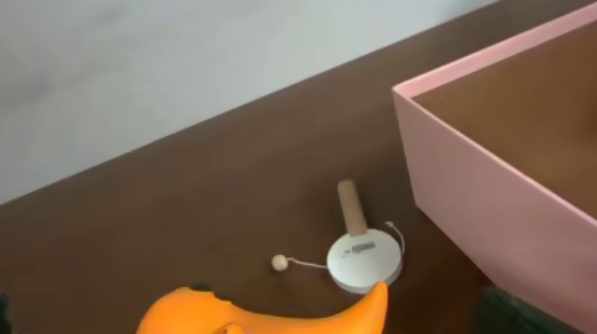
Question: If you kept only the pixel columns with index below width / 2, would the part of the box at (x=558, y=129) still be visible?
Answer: no

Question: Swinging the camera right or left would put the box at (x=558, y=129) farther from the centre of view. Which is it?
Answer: left

